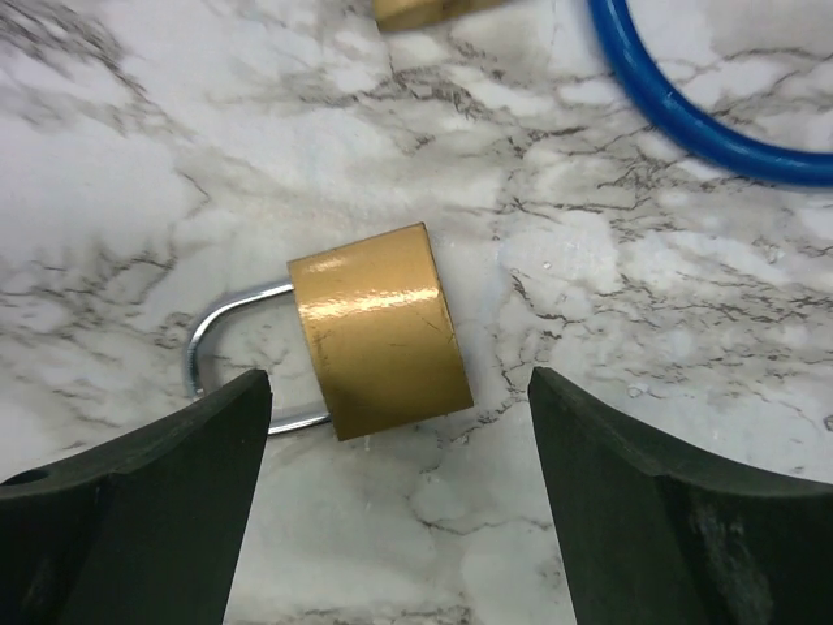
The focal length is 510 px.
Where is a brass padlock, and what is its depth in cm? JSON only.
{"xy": [378, 332], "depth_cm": 17.3}
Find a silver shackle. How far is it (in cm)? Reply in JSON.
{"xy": [215, 341], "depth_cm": 19.5}
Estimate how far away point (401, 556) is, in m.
0.195
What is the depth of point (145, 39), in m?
0.190
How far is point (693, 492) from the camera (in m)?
0.062
